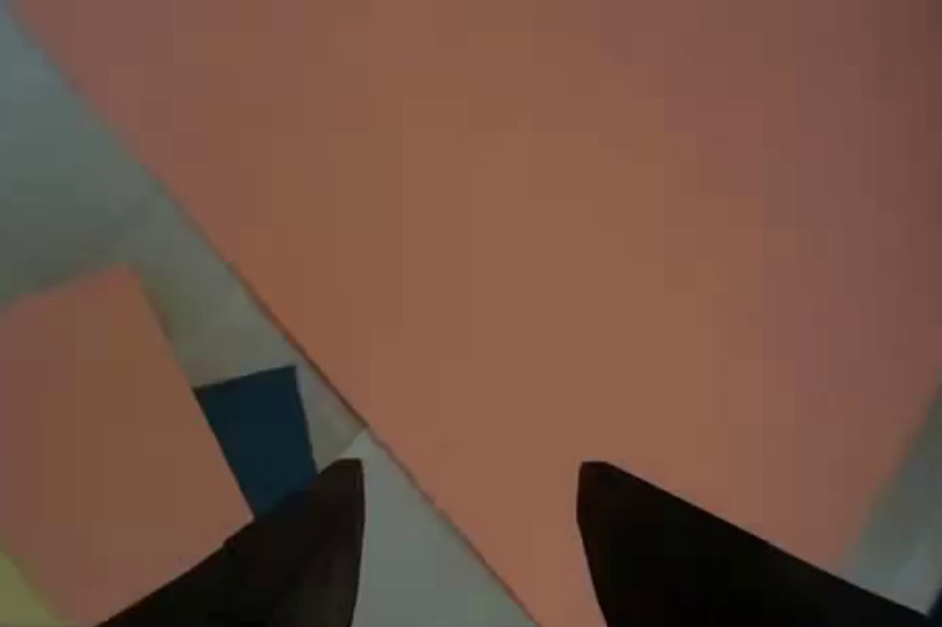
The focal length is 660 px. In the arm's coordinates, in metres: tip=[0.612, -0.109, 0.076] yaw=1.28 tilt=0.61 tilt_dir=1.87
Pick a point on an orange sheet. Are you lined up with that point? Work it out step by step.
Orange sheet: at (607, 227)
Where the gripper would land if lowered straight down: (344, 452)
Gap right in the image: about 0.074 m
Gap up in the image: about 0.057 m
Image right, in the arm's axes = (cos(yaw), sin(yaw)) = (cos(1.28), sin(1.28)) = (0.287, 0.958)
Image up, in the arm's axes = (-sin(yaw), cos(yaw)) = (-0.958, 0.287)
Move = gap right * image right + gap up * image up = 0.074 * (0.287, 0.958) + 0.057 * (-0.958, 0.287) = (-0.033, 0.087) m
New position = tip + move = (0.612, -0.109) + (-0.033, 0.087) = (0.579, -0.022) m
Length of the move = sqrt((-0.033)^2 + 0.087^2) = 0.093 m
Lined up (within 0.02 m)? 0.093 >= 0.02, so no
